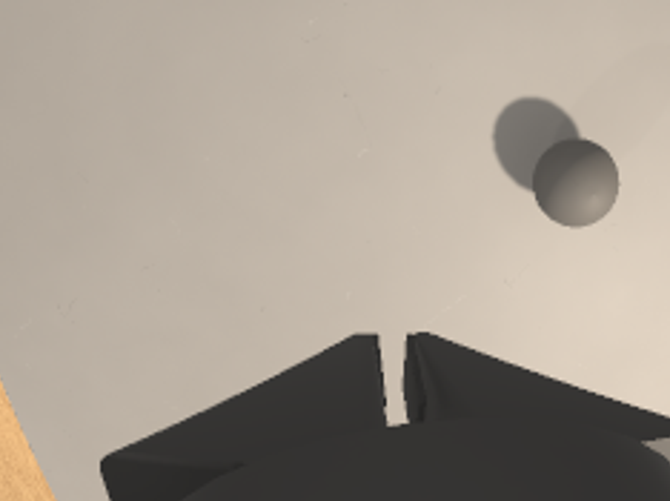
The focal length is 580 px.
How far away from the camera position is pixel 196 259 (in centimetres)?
29.8

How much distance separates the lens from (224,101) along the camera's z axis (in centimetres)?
26.4

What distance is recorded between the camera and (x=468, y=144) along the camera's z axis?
273 mm

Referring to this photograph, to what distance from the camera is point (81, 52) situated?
0.25 meters

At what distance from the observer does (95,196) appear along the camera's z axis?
0.930 ft

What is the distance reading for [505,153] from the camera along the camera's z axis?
10.83 inches

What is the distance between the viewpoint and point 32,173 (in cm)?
27.8
